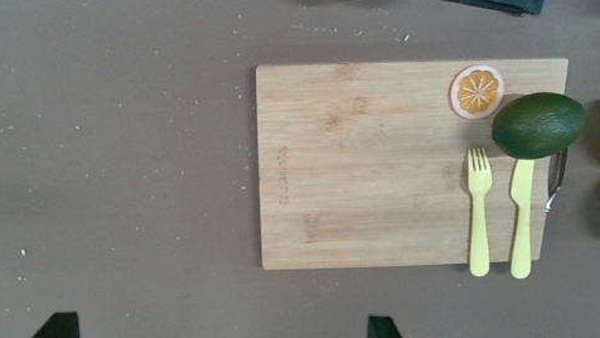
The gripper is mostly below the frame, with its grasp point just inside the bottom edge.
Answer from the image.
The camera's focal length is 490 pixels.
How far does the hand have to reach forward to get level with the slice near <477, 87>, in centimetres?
Around 35.5 centimetres to go.
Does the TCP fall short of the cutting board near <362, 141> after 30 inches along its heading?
no
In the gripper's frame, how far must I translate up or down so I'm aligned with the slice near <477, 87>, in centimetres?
The gripper should go 8.4 centimetres up.
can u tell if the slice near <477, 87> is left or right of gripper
Right.
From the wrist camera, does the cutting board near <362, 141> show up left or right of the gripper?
right
